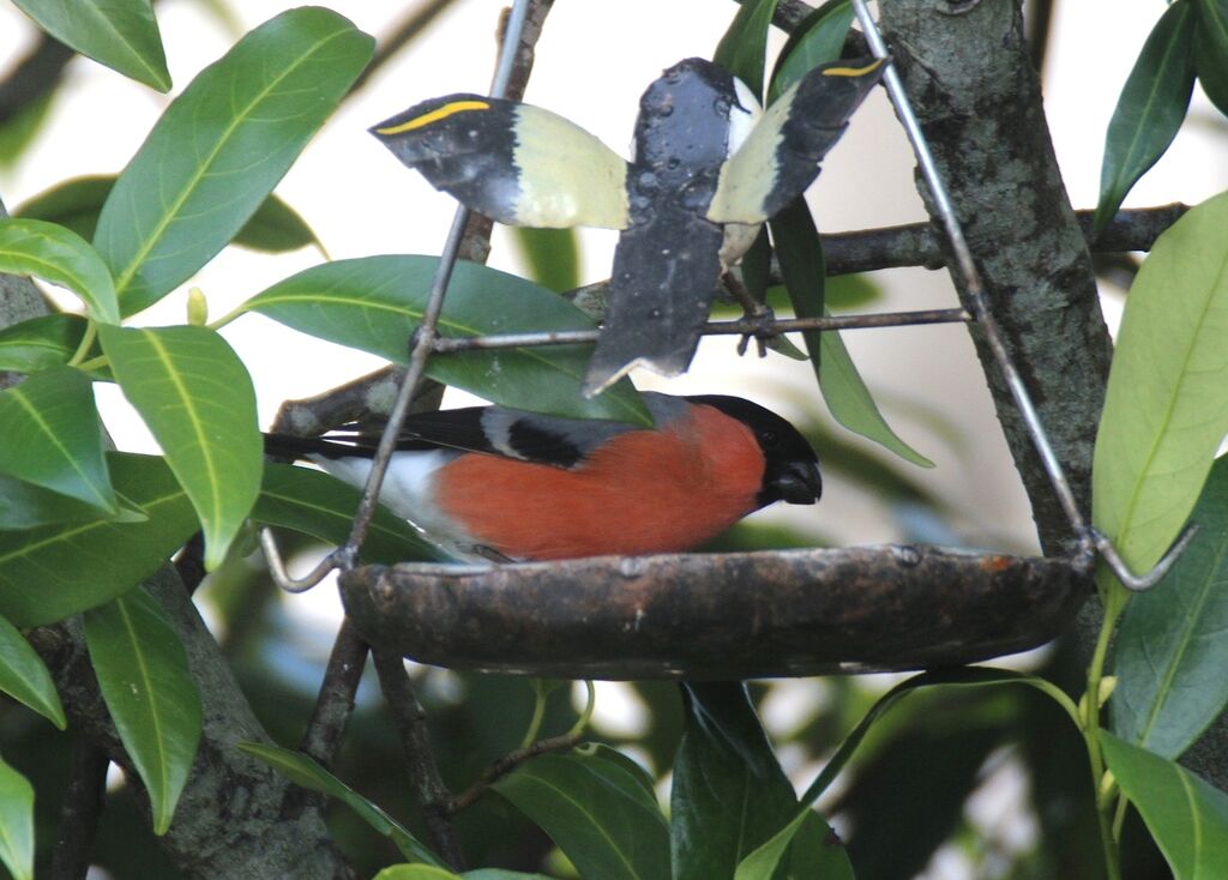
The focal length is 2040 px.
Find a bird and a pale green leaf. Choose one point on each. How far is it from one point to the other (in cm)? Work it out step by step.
Bird: pixel (579, 475), depth ≈ 63.2 cm
Pale green leaf: pixel (224, 150), depth ≈ 46.8 cm
Difference in the image plane ≈ 11.0 cm
Depth difference = 63.2 - 46.8 = 16.4 cm
Straight-line distance = sqrt(difference in the image plane^2 + depth difference^2) = sqrt(11.0^2 + 16.4^2) = 19.7 cm
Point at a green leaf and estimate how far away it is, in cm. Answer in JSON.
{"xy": [468, 311], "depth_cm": 47.0}
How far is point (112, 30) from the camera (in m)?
0.494
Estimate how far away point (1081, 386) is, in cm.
55.8
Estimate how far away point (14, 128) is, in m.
0.802
